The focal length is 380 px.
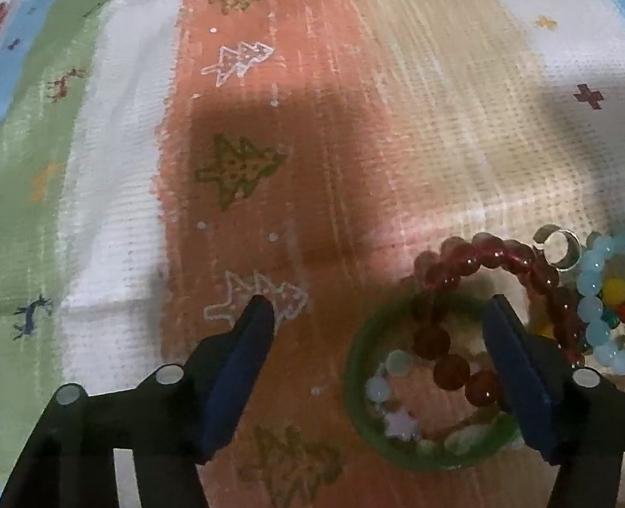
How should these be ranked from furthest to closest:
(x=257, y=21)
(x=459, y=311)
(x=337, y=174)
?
(x=257, y=21), (x=337, y=174), (x=459, y=311)

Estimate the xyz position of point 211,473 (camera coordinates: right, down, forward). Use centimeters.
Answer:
(-4.6, 9.2, 13.6)

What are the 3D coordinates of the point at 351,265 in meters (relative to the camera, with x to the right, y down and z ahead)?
(0.015, 0.005, 0.153)

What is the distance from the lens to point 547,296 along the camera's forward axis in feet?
0.438

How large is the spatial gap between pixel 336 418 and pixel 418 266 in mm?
69

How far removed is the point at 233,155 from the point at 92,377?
0.424 feet

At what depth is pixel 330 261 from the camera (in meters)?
0.155

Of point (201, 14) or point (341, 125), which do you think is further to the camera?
point (201, 14)

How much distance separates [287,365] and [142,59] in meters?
0.202

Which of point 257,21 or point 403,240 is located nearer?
point 403,240

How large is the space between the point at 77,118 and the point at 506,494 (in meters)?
0.306

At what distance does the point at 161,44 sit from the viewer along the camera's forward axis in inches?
8.06

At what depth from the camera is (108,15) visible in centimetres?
22.9

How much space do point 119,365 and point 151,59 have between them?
17.7 centimetres

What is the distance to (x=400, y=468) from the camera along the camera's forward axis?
0.422ft

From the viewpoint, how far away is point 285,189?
166mm

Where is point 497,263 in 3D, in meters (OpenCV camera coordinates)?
(0.075, 0.005, 0.142)

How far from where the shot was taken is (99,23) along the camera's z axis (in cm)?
22.8

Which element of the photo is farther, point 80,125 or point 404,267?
point 80,125

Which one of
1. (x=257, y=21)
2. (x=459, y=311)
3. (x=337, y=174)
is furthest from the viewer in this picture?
(x=257, y=21)

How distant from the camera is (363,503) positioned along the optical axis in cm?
12.6

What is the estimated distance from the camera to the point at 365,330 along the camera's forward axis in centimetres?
14.5

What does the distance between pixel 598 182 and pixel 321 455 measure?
17.5 centimetres
